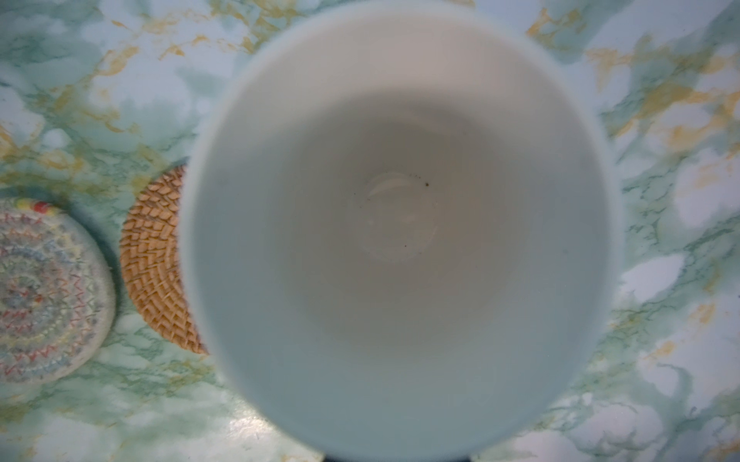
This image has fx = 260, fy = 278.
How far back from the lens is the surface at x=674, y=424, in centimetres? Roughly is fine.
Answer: Around 17 centimetres.
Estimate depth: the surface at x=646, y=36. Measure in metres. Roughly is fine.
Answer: Somewhere near 0.15 metres.
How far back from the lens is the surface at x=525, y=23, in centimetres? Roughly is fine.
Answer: I'd estimate 15 centimetres.
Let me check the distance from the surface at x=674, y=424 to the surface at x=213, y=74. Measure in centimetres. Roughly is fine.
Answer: 36 centimetres
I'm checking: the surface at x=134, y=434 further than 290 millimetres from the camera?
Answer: Nope.
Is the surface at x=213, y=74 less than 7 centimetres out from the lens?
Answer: Nope.
